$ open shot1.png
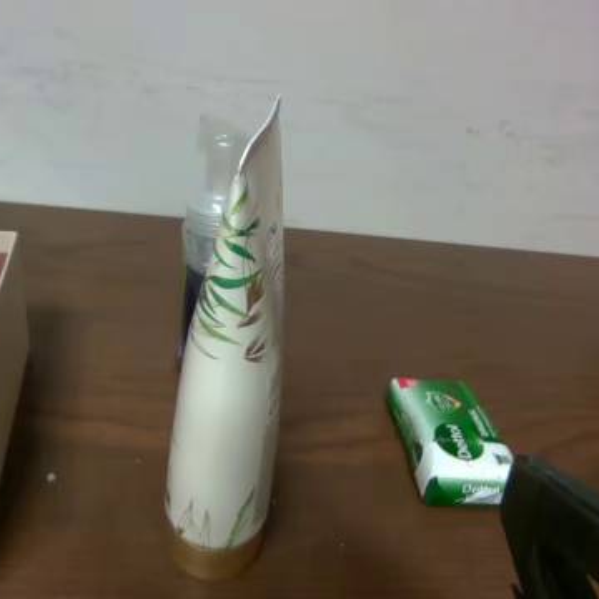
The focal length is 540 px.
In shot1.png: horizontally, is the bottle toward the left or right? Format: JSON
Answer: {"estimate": "left"}
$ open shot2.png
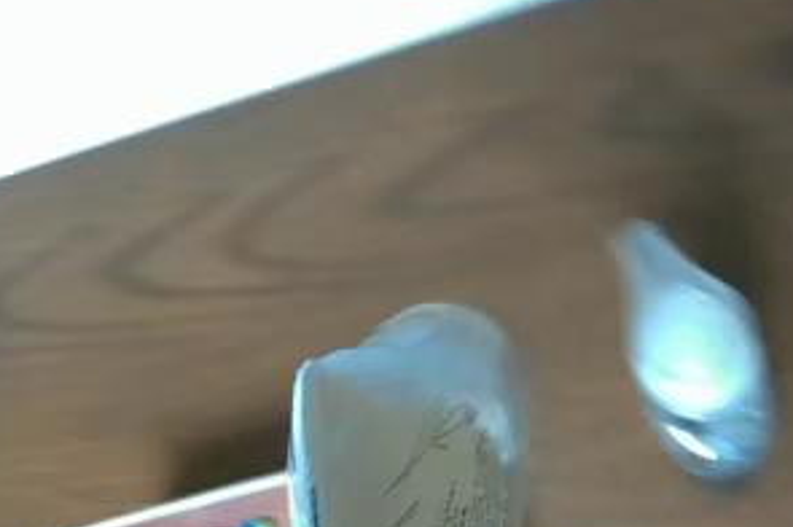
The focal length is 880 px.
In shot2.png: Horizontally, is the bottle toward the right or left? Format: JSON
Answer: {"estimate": "right"}
